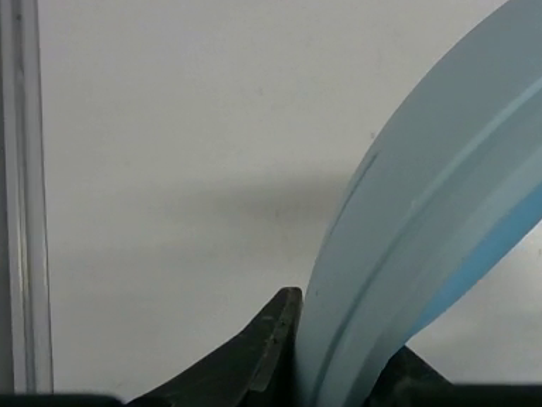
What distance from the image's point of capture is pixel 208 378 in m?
0.087

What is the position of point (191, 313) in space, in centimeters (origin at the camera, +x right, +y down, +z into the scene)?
(-5.8, 8.1, 41.6)

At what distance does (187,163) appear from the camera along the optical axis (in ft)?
1.404

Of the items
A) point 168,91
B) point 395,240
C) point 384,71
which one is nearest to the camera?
point 395,240

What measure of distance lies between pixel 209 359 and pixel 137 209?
0.346 m

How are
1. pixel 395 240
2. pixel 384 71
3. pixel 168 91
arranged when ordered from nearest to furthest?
pixel 395 240 < pixel 384 71 < pixel 168 91

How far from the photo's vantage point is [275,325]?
0.113 m

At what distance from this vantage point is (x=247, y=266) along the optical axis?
1.351 ft

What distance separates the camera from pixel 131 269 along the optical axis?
1.402 ft

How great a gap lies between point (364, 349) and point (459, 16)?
1.248 feet

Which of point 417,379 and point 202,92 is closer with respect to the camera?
point 417,379

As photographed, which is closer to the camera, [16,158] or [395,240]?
[395,240]

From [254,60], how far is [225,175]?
3.53 inches

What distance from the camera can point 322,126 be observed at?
0.412 metres

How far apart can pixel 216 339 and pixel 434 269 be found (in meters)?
0.353

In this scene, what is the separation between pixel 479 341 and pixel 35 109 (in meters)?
0.378

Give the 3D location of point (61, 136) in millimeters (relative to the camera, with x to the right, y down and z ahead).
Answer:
(-158, -50, 448)

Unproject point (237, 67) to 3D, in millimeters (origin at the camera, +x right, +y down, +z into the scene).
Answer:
(-24, -102, 428)

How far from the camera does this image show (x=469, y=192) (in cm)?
7.2

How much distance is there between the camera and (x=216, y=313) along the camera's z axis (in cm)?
41.2

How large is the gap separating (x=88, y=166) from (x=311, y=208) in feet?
0.568

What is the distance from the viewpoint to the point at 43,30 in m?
0.459
